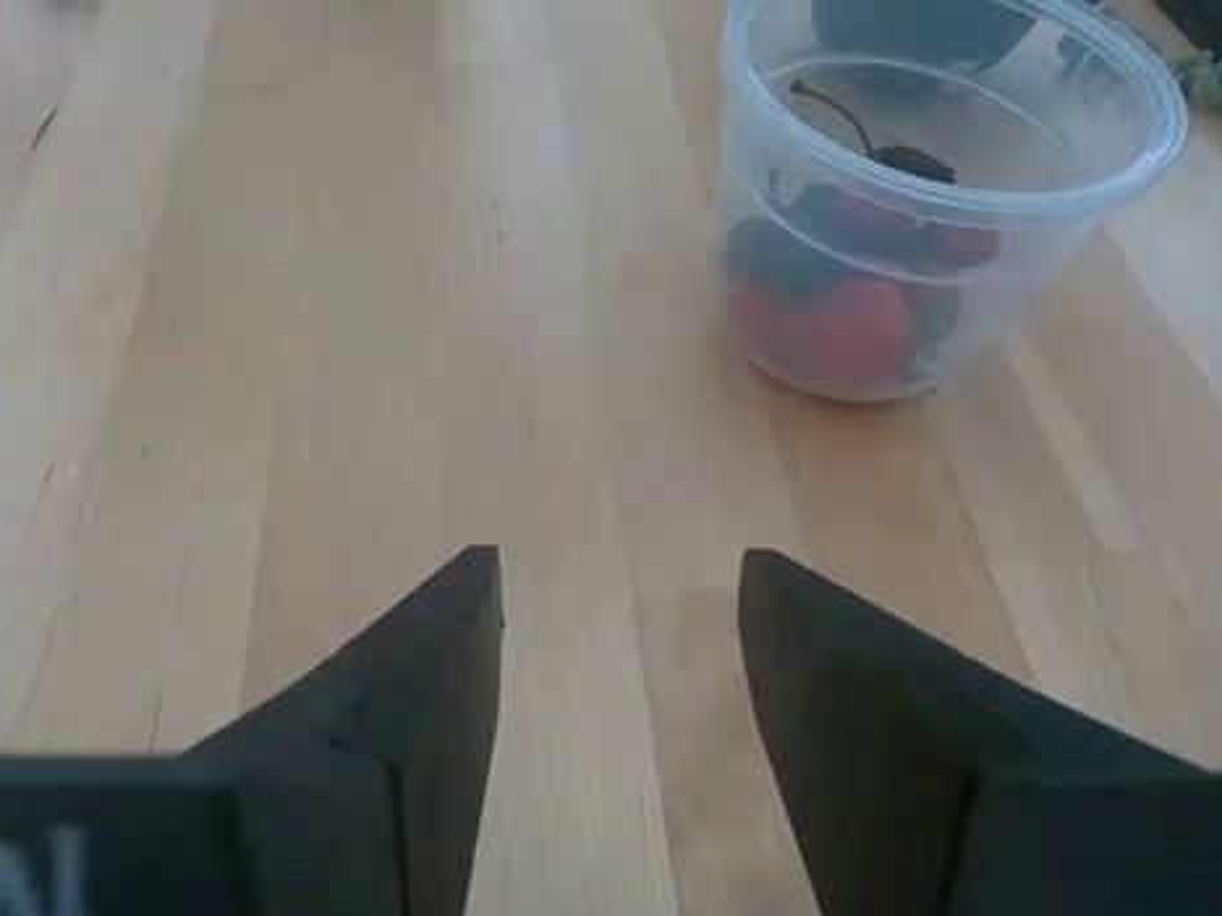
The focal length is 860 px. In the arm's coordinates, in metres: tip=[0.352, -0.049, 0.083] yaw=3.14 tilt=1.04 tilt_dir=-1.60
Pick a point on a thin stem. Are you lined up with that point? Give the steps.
Thin stem: pixel (804, 90)
Spot straight below the gripper: (566, 832)
Gap right in the picture ~ 0.067 m
Gap up in the picture ~ 0.185 m
Picture right, in the arm's axes = (cos(yaw), sin(yaw)) = (cos(3.14), sin(3.14)) = (-1.000, 0.002)
Picture up, in the arm's axes = (-sin(yaw), cos(yaw)) = (-0.002, -1.000)
Move = gap right * picture right + gap up * picture up = 0.067 * (-1.000, 0.002) + 0.185 * (-0.002, -1.000) = (-0.067, -0.185) m
New position = tip + move = (0.352, -0.049) + (-0.067, -0.185) = (0.285, -0.234) m
Distance to move = sqrt((-0.067)**2 + (-0.185)**2) = 0.197 m
Lined up (within 0.02 m)? 0.197 >= 0.02, so no
